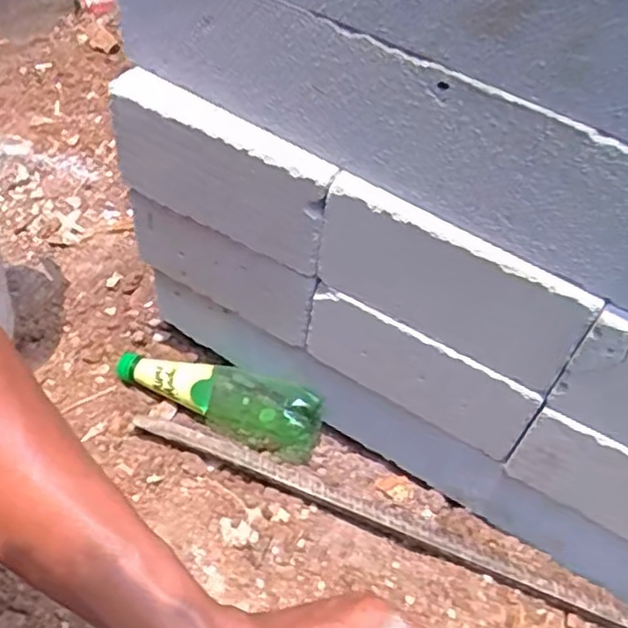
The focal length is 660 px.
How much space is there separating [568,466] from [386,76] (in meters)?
0.320

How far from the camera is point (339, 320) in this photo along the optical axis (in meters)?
0.551

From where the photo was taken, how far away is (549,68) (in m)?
0.348

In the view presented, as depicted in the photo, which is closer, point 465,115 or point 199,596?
point 199,596

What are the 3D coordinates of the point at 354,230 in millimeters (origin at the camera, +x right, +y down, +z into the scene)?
(29, -60, 475)

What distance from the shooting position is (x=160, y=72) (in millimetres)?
517

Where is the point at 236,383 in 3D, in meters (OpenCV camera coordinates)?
(-0.083, 0.075, 0.706)

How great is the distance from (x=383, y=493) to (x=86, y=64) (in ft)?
3.321

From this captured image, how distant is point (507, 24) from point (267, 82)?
0.176m

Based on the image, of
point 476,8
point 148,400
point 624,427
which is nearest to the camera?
point 476,8

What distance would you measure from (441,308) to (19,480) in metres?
0.298

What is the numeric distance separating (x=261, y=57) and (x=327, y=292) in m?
0.186

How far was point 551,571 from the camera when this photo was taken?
0.594 metres

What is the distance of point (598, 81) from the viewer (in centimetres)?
33.8

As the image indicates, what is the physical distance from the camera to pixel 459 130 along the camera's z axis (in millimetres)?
401

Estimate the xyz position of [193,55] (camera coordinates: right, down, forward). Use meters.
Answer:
(-0.090, -0.191, 0.490)

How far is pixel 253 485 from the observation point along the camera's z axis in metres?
0.631

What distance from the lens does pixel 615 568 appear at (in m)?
0.566

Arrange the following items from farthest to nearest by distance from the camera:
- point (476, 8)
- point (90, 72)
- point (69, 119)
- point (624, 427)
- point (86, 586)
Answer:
point (90, 72), point (69, 119), point (624, 427), point (476, 8), point (86, 586)

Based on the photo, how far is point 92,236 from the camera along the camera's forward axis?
85.4cm

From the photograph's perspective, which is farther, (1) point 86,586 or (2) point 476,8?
(2) point 476,8

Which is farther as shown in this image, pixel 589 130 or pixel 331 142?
pixel 331 142

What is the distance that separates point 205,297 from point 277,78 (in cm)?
25.4
